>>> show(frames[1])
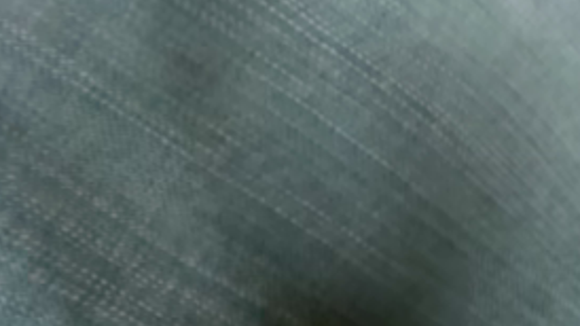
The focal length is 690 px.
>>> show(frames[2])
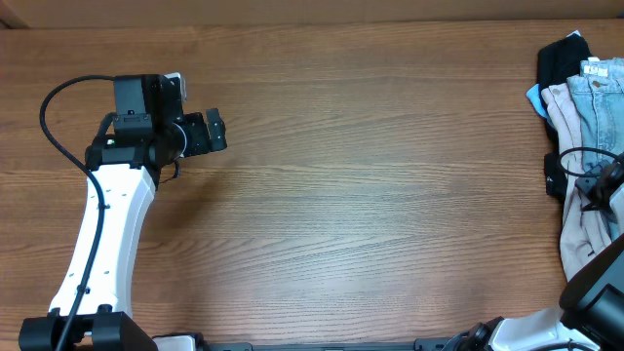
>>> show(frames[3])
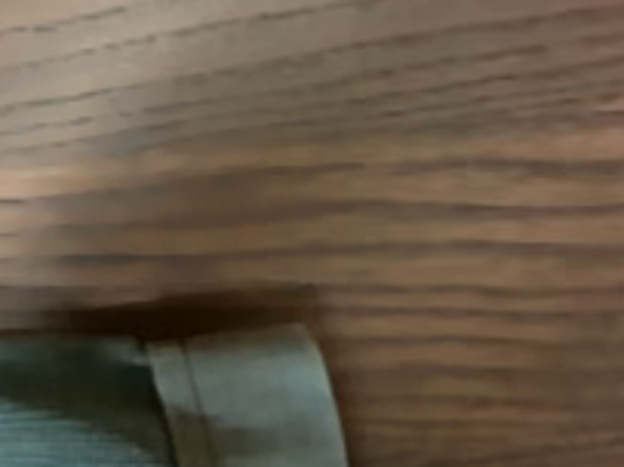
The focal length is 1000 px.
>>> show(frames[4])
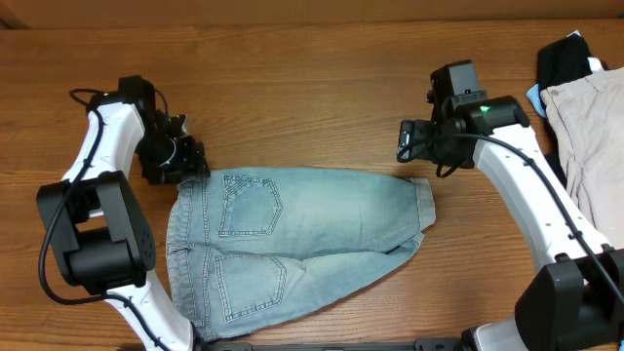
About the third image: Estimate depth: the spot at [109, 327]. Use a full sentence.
The range from the camera to the spot at [109, 327] is 0.223 m.
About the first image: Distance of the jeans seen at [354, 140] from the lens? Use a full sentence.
From the look of it, the jeans seen at [354, 140] are 0.088 m from the camera.
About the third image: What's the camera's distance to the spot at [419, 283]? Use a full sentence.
Along the camera's viewing axis, the spot at [419, 283] is 0.229 m out.
